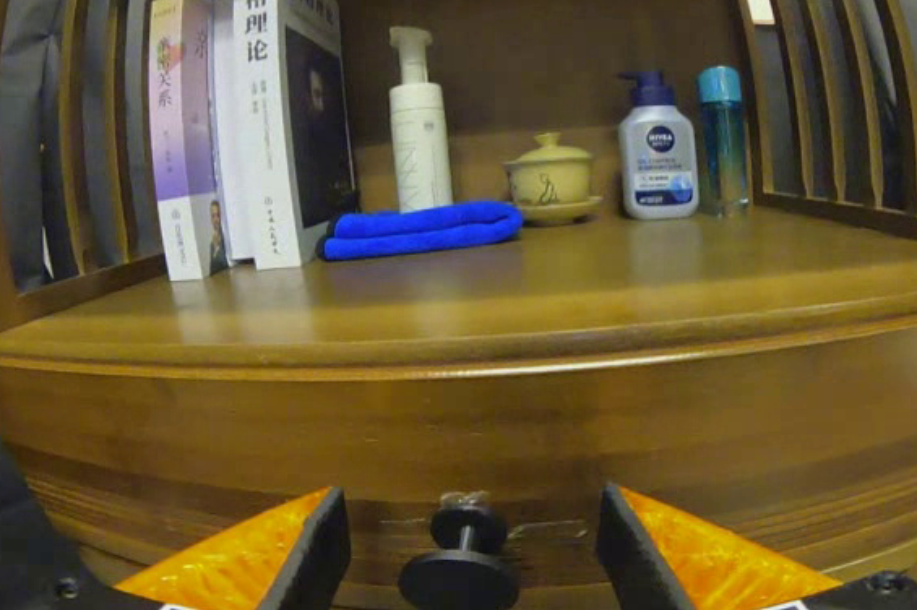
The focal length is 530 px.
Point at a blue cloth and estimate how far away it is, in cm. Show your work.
Position in the image: (372, 236)
Opposite edges: (325, 239), (522, 219)
Apparent span = sqrt((522 - 325)^2 + (239 - 219)^2) = 198 px
Physical span: about 13.3 cm
Depth = focal length * physical span / apparent span = 530 * 13.3 / 198 = 35.6 cm
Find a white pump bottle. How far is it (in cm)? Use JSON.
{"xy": [414, 98], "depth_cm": 38.7}
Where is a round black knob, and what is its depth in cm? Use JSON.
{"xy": [458, 579], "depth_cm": 12.8}
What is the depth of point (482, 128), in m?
0.491
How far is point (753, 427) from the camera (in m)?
0.155
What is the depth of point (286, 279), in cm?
29.7
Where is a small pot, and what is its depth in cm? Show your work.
Position in the image: (552, 174)
Opposite edges: (509, 172), (590, 165)
Apparent span = sqrt((590 - 509)^2 + (172 - 165)^2) = 81 px
Physical span: about 6.5 cm
Depth = focal length * physical span / apparent span = 530 * 6.5 / 81 = 42.5 cm
